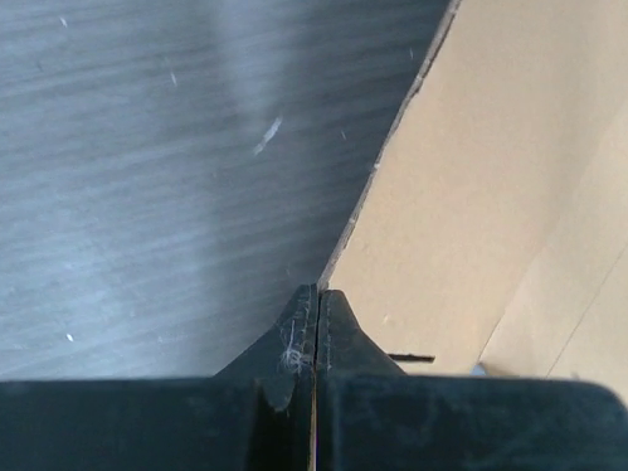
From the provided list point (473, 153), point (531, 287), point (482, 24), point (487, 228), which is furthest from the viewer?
point (531, 287)

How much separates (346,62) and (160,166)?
114 millimetres

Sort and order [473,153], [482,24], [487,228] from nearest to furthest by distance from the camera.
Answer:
[482,24], [473,153], [487,228]

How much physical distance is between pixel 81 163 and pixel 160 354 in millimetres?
118

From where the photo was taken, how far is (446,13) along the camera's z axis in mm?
261

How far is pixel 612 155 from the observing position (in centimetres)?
31.0

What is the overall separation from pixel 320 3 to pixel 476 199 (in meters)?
0.143

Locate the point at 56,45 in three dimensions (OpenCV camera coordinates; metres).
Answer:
(-0.125, -0.092, 0.238)

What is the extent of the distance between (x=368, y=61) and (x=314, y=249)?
110 mm

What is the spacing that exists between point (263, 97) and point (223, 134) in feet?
0.095

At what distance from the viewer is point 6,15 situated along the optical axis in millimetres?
231

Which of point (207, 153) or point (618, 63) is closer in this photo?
point (207, 153)

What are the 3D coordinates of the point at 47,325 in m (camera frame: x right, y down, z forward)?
(-0.149, 0.050, 0.275)

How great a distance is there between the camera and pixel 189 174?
10.50 inches

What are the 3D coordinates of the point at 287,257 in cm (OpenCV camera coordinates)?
(-1.5, 1.3, 29.1)

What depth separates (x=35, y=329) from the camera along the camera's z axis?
27.5 cm

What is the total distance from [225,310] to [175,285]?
0.033 meters

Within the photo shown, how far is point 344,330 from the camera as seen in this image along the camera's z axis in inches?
4.16

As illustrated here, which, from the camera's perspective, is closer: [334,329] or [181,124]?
[334,329]

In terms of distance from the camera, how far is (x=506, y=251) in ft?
1.041

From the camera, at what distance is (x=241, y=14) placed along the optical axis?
0.818 feet

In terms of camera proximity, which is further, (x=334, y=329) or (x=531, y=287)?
(x=531, y=287)

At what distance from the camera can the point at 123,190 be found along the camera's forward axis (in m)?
0.263
